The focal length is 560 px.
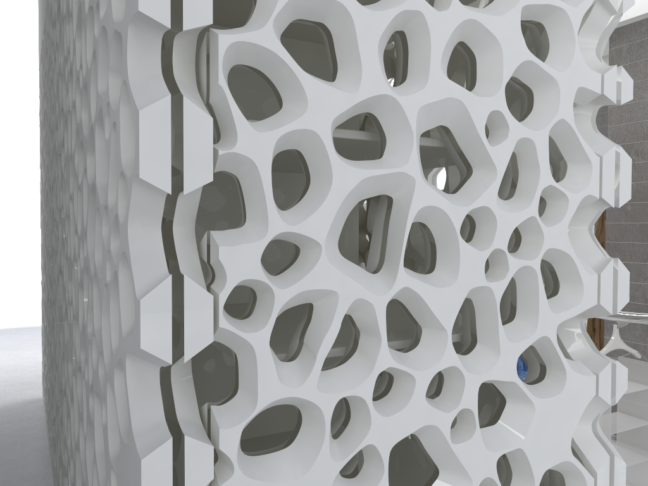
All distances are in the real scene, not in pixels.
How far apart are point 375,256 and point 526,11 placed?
69cm

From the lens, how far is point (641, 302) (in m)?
3.70

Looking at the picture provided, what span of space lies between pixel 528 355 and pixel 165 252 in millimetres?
955

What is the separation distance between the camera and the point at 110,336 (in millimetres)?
1200

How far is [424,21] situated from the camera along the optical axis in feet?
3.78

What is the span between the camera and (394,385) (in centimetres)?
119

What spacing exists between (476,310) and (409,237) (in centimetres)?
86

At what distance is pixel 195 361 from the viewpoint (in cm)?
189

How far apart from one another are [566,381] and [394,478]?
1.98 feet

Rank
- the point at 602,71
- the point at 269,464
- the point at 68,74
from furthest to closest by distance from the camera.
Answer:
the point at 68,74
the point at 602,71
the point at 269,464

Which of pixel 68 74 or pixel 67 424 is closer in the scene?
pixel 68 74

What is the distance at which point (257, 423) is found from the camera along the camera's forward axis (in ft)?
6.57

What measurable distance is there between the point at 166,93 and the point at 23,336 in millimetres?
8596

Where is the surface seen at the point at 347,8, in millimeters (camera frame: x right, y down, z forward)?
(44, -442, 1059)

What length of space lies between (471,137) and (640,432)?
8.62 feet

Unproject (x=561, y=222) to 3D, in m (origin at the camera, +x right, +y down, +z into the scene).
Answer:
(0.58, -0.05, 1.36)

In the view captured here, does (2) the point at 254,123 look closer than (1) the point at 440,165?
Yes

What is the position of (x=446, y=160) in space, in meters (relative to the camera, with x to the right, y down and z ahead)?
(0.36, -0.24, 1.64)

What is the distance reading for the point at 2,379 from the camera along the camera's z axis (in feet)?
19.6

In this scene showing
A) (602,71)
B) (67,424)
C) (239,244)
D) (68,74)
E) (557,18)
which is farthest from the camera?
(67,424)

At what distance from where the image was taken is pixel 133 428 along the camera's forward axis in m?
0.97

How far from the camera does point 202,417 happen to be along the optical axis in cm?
105

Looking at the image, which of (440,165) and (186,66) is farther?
(440,165)
